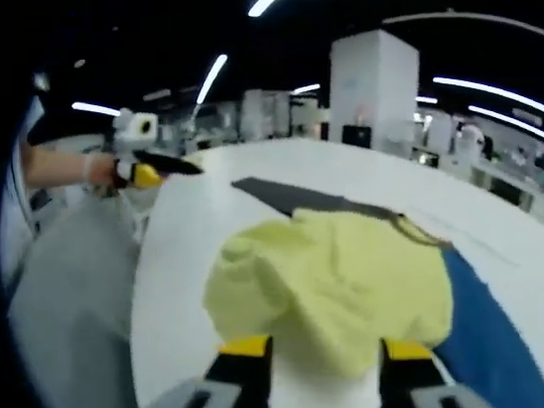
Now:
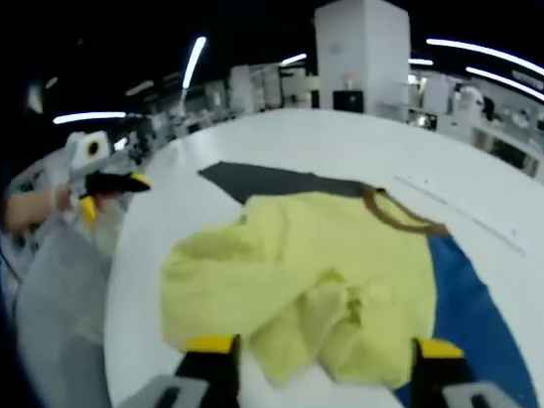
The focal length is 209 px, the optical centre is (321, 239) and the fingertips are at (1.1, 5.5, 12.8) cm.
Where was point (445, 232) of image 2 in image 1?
[453, 248]
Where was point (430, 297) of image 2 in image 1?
[447, 298]
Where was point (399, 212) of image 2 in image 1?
[417, 232]
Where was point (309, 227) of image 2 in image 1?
[352, 236]
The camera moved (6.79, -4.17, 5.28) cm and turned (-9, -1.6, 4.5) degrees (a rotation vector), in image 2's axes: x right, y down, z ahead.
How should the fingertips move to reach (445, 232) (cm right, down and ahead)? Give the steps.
Same point in image 1: (453, 248)
Lens distortion: large, but it mostly cancels out here
With the camera's turn undone = (453, 248) rotated by (9, 1.6, -4.5) degrees = (462, 204)
Shift in y = 204 - 232 = -28 px
Pixels from centre = 204 - 239 = -35 px
Depth = (focal length × move down - pixels from centre × move ahead) / shift = (209 × (-4.17) - (-35) × 5.28) / (-28) = (-871.53 - (-184.8)) / (-28) = -686.73 / (-28) = 24.5 cm
Right of the camera ≈ 16.6 cm
Down from the camera ≈ -0.9 cm
Offset = (right, down, depth) - fingertips = (16.6, -0.9, 24.5) - (1.1, 5.5, 12.8) = (15.5, -6.4, 11.7) cm
Between the fingers? no
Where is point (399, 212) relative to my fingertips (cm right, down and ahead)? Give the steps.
Same point in image 1: (417, 232)
Lens distortion: too large to triangulate
Estimated depth ≈ 28.0 cm
Right of the camera ≈ 11.0 cm
Down from the camera ≈ -3.8 cm
Offset = (right, down, depth) - fingertips = (11.0, -3.8, 28.0) - (1.1, 5.5, 12.8) = (9.9, -9.3, 15.2) cm
Between the fingers? no
